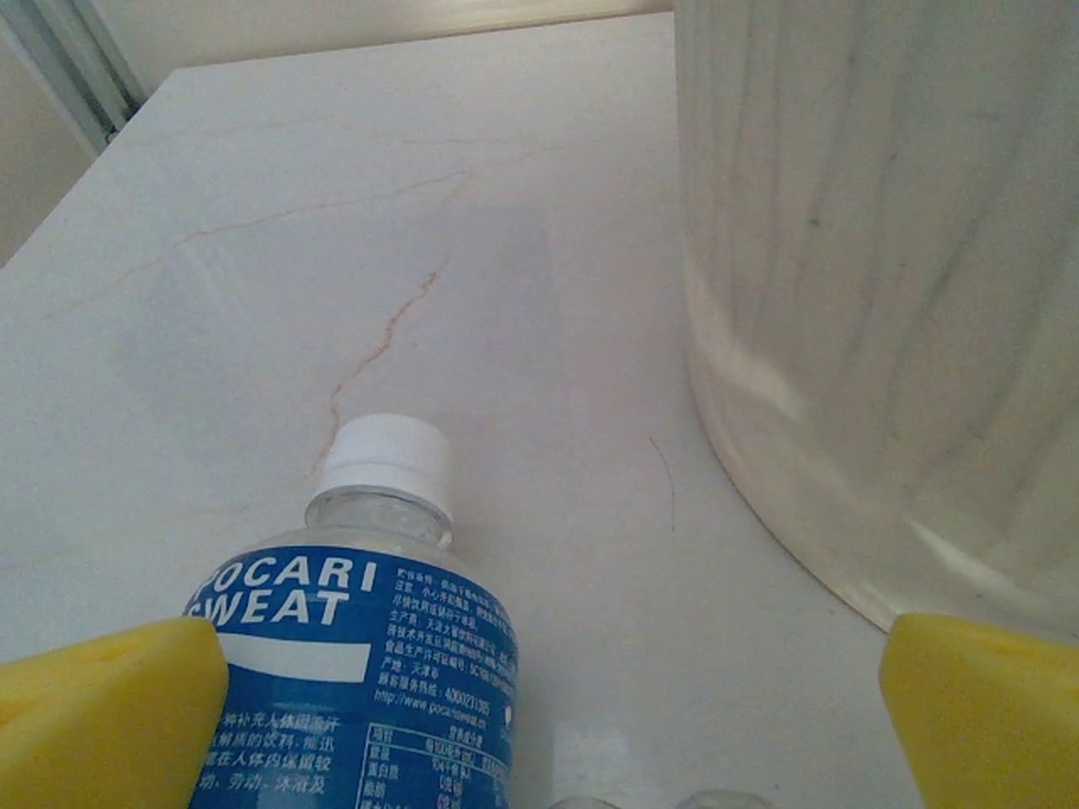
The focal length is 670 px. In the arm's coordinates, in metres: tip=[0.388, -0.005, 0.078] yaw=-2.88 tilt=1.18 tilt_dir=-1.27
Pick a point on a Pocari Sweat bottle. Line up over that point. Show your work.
Pocari Sweat bottle: at (373, 656)
Going straight down, the gripper lands at: (582, 763)
Gap right in the picture ≈ -0.028 m
Gap up in the picture ≈ 0.001 m
Picture right, in the arm's axes = (cos(yaw), sin(yaw)) = (cos(-2.88), sin(-2.88)) = (-0.966, -0.259)
Picture up, in the arm's axes = (-sin(yaw), cos(yaw)) = (0.259, -0.966)
Move = gap right * picture right + gap up * picture up = -0.028 * (-0.966, -0.259) + 0.001 * (0.259, -0.966) = (0.027, 0.006) m
Goal = tip + move = (0.388, -0.005) + (0.027, 0.006) = (0.415, 0.001) m
Distance to move = sqrt(0.027^2 + 0.006^2) = 0.028 m
Lined up already (within 0.02 m)? 0.028 >= 0.02, so no
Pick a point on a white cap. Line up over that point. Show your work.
White cap: at (395, 454)
Going straight down, the gripper lands at: (582, 763)
Gap right in the picture ≈ -0.034 m
Gap up in the picture ≈ 0.051 m
Picture right, in the arm's axes = (cos(yaw), sin(yaw)) = (cos(-2.88), sin(-2.88)) = (-0.966, -0.259)
Picture up, in the arm's axes = (-sin(yaw), cos(yaw)) = (0.259, -0.966)
Move = gap right * picture right + gap up * picture up = -0.034 * (-0.966, -0.259) + 0.051 * (0.259, -0.966) = (0.046, -0.040) m
Goal = tip + move = (0.388, -0.005) + (0.046, -0.040) = (0.434, -0.045) m
Distance to move = sqrt(0.046^2 + (-0.040)^2) = 0.061 m
Lined up already (within 0.02 m)? 0.061 >= 0.02, so no
